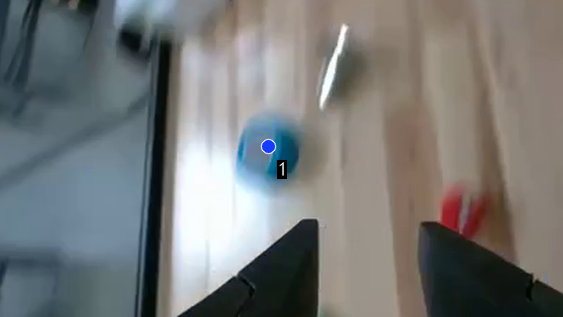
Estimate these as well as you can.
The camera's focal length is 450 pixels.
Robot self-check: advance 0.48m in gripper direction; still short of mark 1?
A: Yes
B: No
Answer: B: No
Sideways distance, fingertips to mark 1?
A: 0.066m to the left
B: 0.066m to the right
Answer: A: 0.066m to the left
